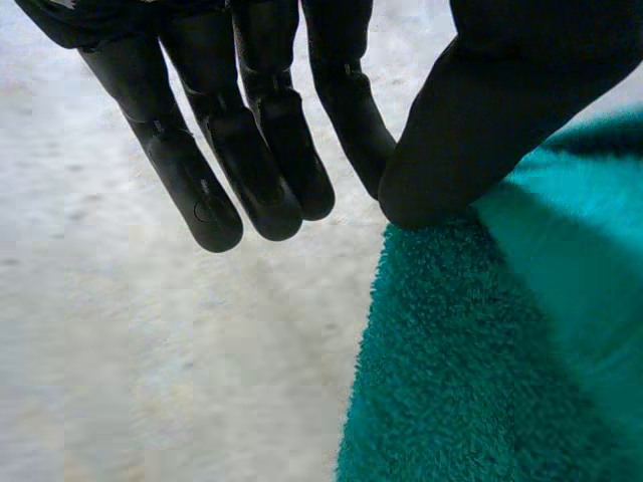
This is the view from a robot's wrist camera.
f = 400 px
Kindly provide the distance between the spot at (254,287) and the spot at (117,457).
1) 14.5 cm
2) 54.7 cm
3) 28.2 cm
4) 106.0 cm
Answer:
3)
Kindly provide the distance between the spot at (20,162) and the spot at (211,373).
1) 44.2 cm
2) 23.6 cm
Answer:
1)
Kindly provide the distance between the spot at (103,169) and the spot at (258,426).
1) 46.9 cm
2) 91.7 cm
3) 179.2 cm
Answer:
1)
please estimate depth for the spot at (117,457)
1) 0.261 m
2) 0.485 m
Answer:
2)
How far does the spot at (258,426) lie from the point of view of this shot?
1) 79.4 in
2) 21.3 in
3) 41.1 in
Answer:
2)
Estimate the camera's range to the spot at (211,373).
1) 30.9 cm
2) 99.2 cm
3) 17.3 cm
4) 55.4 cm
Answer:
4)
